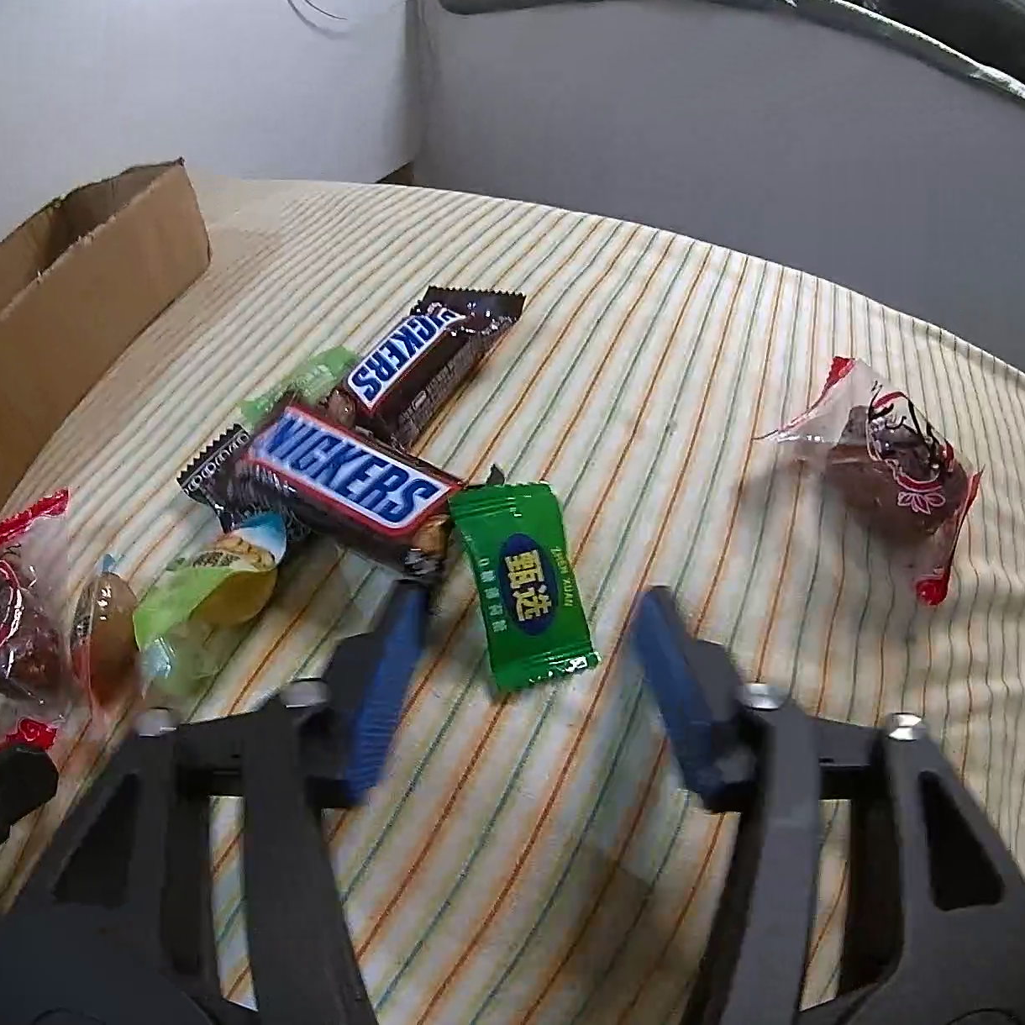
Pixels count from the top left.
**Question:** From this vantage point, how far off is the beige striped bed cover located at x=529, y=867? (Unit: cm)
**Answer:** 8.2 cm

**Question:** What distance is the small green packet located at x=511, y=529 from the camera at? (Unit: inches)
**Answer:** 4.5 in

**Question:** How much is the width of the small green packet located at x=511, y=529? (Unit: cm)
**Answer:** 2.1 cm

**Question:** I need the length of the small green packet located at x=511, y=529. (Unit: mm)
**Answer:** 46 mm

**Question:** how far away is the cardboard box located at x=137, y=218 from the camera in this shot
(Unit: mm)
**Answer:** 166 mm

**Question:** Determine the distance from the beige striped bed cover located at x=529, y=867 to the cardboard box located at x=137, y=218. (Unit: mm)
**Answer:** 276 mm

